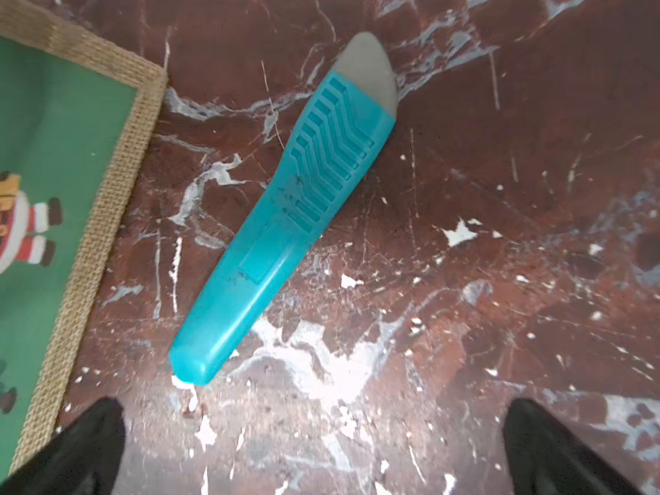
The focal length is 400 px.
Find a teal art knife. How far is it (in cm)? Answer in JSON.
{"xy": [344, 124], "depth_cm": 15.4}
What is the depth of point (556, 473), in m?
0.075
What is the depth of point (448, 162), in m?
0.164
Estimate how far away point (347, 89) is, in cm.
15.4
